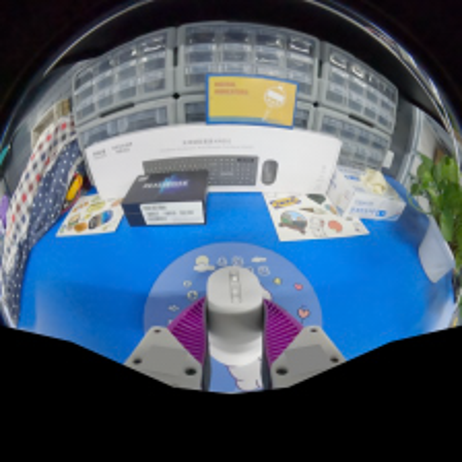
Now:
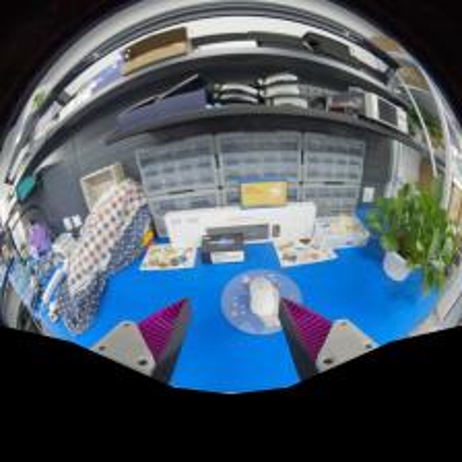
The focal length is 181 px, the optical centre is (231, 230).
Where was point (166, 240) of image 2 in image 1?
[98, 188]
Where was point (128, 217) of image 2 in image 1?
[52, 160]
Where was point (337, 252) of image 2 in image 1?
[367, 225]
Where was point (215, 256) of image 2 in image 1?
[148, 211]
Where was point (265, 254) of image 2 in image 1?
[247, 214]
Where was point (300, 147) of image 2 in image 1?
[317, 54]
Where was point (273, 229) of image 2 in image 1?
[264, 169]
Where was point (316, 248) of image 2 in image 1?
[336, 213]
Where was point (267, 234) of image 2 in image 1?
[253, 176]
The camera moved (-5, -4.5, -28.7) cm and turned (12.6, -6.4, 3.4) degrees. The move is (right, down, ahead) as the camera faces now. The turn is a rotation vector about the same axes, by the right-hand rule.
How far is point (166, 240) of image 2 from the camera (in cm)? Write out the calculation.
Same point in image 1: (98, 188)
Lens distortion: too large to triangulate
Depth by eye ≈ 72.8 cm
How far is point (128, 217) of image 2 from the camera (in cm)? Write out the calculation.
Same point in image 1: (52, 160)
Lens distortion: too large to triangulate
Depth by eye ≈ 62.9 cm
